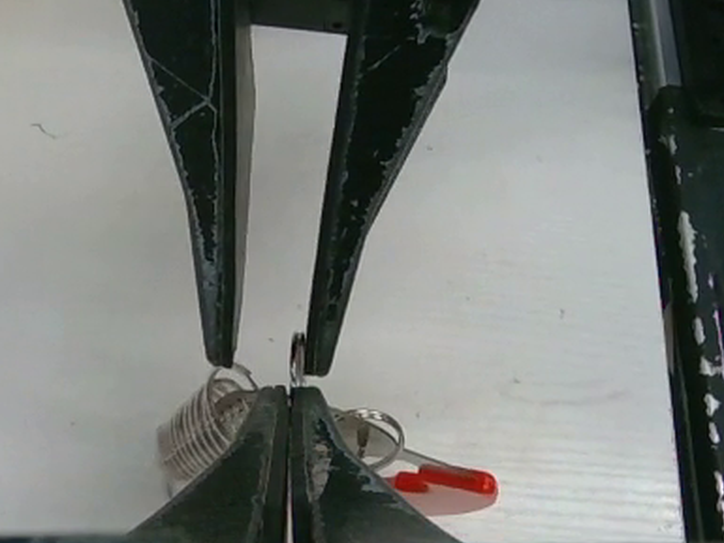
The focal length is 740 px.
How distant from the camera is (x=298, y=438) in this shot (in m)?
0.11

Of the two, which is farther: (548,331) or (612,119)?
(612,119)

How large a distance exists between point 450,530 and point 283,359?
9.9 cm

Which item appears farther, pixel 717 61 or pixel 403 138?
pixel 717 61

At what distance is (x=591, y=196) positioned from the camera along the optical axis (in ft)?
1.20

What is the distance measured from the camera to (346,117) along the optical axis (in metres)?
0.12

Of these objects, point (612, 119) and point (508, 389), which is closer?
point (508, 389)

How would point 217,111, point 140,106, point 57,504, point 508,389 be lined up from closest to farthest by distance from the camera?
point 217,111 < point 57,504 < point 508,389 < point 140,106

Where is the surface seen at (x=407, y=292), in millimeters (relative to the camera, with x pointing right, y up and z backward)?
(20, -10, -336)

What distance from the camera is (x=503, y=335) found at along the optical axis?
328 mm

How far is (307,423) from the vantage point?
0.12m

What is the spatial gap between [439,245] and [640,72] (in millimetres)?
155

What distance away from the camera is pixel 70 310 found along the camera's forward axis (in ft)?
1.07

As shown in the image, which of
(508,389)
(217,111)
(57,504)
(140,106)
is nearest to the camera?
(217,111)

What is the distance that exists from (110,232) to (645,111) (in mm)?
277

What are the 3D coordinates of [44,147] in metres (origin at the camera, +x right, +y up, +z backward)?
(-0.164, 0.064, -0.369)

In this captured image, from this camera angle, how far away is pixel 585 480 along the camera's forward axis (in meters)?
0.30

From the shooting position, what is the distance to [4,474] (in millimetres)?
288

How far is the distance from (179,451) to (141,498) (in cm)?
2.8

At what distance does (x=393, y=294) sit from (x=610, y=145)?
13.8 cm

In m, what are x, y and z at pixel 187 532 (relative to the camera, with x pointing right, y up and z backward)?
(-0.019, -0.028, -0.076)

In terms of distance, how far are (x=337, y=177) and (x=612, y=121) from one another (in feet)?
0.98

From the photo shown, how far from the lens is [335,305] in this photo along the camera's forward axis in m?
0.14
